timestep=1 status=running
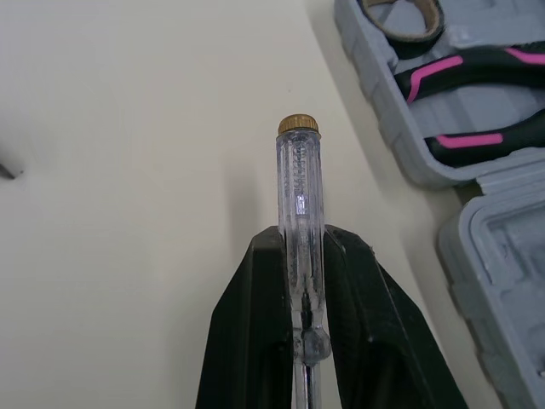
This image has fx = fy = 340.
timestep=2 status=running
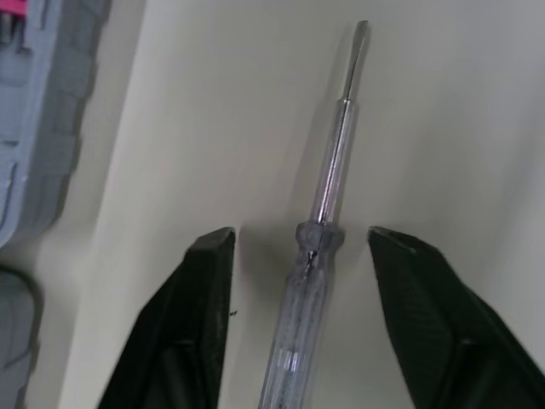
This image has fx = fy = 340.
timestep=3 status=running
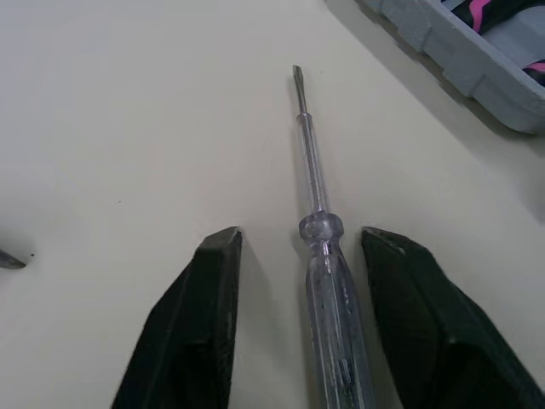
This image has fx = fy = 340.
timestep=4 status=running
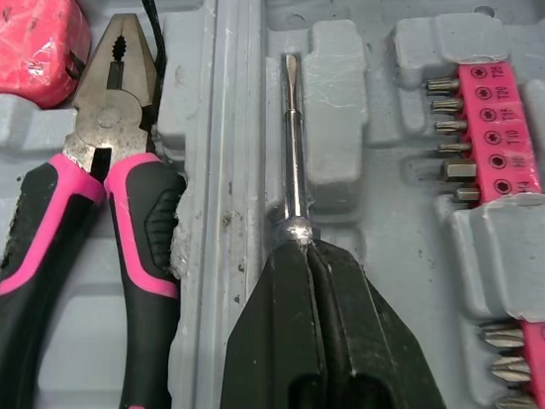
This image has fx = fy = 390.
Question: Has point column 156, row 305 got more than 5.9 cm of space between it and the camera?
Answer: Yes.

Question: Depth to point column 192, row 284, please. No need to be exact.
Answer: 11 cm.

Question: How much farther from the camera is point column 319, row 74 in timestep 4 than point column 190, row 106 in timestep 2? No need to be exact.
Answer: 2 cm.

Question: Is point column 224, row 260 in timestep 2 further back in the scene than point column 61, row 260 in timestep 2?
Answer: No.

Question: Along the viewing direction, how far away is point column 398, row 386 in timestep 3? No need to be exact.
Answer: 7 cm.

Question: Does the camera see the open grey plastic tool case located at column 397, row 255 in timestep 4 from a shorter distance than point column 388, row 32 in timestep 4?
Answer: Yes.

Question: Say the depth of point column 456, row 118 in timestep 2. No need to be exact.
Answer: 10 cm.

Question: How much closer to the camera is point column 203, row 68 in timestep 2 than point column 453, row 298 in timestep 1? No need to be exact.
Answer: 3 cm.

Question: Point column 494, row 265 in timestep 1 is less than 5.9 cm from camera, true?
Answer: No.

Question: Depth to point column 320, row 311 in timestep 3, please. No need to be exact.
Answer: 8 cm.

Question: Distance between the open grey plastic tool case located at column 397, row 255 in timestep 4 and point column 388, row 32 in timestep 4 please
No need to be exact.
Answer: 9 cm.

